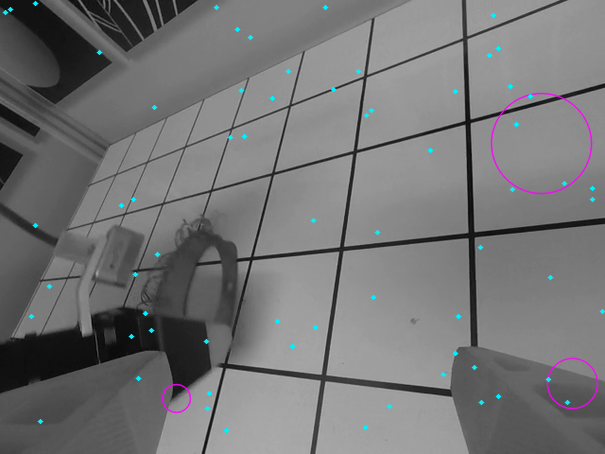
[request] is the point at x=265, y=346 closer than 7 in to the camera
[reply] No.
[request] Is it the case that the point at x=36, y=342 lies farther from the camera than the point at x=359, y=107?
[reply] No.
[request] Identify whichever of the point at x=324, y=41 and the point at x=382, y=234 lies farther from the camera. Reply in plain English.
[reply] The point at x=324, y=41 is the more distant one.
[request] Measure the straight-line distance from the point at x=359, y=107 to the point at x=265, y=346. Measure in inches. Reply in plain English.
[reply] About 9.7 in.
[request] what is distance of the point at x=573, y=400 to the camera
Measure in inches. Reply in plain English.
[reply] 2.8 in from the camera.
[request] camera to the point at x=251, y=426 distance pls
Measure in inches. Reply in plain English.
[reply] Its depth is about 10.9 in.
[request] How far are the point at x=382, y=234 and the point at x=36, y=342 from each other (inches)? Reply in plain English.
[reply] Straight line: 9.8 in.
